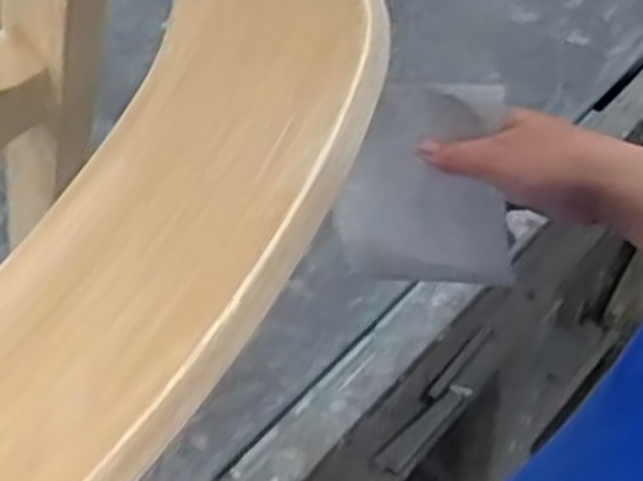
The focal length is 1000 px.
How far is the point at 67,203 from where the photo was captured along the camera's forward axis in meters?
0.375

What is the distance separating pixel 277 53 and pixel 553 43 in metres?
0.941

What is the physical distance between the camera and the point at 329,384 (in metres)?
0.925

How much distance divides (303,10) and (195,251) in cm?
9.4

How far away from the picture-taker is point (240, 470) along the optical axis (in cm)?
88.5

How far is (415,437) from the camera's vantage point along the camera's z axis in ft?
3.527

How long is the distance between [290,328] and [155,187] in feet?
2.037

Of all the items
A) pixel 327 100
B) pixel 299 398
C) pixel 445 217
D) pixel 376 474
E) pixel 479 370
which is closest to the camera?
pixel 327 100

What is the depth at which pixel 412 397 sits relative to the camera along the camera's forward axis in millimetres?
1109

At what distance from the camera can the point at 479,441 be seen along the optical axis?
1278 mm

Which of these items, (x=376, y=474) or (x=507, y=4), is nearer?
(x=376, y=474)

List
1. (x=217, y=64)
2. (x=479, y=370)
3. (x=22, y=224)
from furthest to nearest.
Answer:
(x=479, y=370) > (x=22, y=224) > (x=217, y=64)

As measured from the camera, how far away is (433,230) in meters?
0.606

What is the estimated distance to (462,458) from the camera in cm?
132.8

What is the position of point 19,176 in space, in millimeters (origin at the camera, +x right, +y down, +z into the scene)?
(-224, -48, 752)

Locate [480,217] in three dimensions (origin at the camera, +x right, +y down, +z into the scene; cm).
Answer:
(9.4, -1.4, 59.1)

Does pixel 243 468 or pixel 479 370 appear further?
pixel 479 370

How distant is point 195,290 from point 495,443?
1.085m

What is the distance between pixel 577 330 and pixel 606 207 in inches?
39.20

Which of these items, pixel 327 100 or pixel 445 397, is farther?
pixel 445 397

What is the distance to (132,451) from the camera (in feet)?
0.757

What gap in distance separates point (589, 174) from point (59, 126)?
0.335 meters

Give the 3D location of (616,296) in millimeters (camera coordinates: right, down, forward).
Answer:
(428, 81, 1443)
